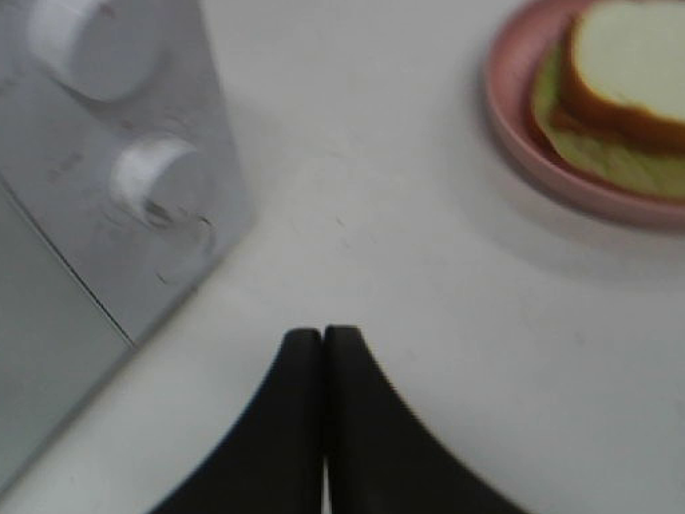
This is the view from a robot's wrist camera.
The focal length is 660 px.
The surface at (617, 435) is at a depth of 32 cm.
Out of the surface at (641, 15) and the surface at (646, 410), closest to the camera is the surface at (646, 410).
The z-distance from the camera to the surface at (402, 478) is 7 cm.
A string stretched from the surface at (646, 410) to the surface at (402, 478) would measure 29 cm.
